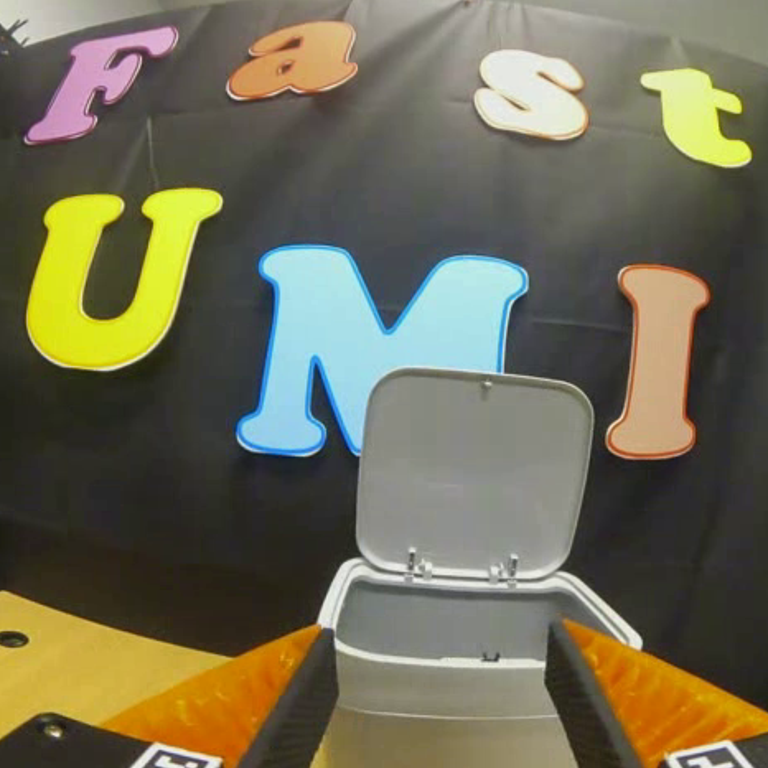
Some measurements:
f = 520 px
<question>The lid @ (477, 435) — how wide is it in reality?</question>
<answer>190 millimeters wide.</answer>
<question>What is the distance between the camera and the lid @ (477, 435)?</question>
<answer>Close to 423 millimeters.</answer>
